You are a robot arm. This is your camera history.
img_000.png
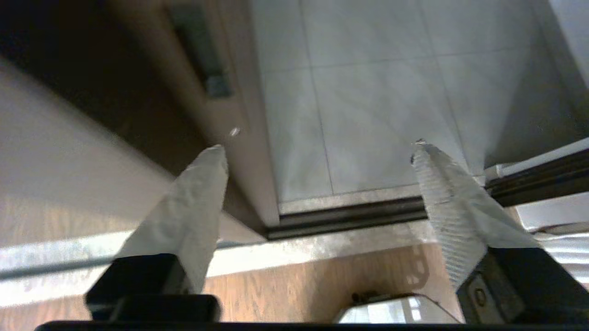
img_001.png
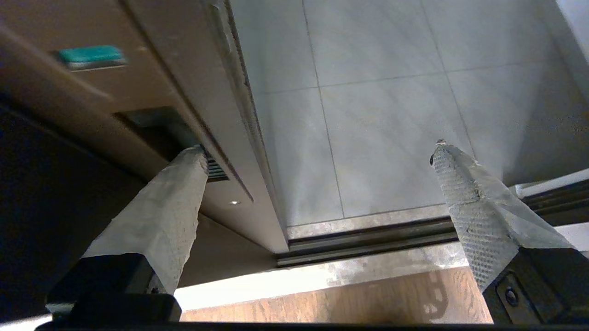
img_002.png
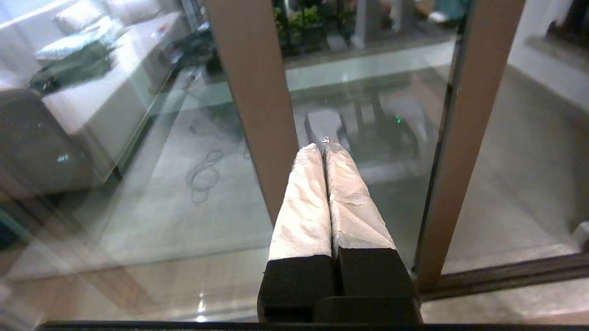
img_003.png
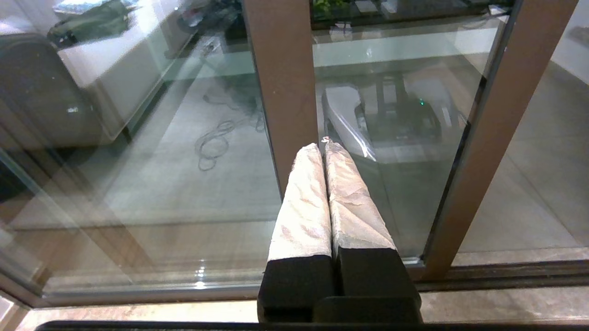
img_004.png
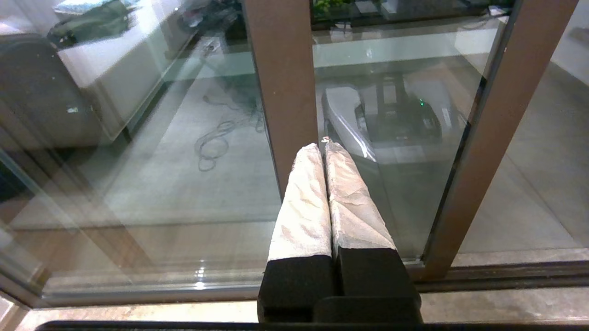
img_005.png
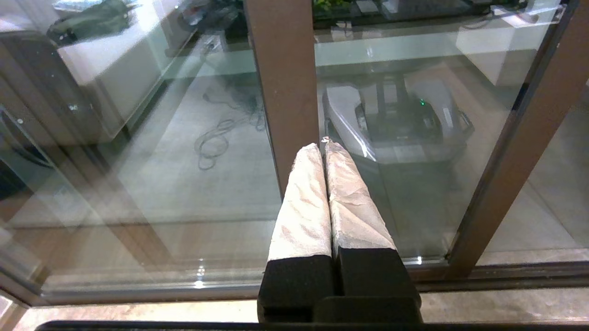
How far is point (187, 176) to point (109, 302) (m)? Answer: Approx. 0.83 meters
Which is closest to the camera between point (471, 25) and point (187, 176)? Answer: Point (471, 25)
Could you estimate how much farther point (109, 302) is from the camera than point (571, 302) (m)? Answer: Approx. 0.21 meters
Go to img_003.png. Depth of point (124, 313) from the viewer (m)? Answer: Approx. 1.12 meters
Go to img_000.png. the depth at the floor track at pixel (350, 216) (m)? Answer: Approx. 1.26 meters
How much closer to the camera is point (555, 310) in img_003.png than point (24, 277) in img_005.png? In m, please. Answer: 0.20 meters
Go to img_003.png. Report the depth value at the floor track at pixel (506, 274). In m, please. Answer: Approx. 1.03 meters
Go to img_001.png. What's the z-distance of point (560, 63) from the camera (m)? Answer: Approx. 1.48 meters
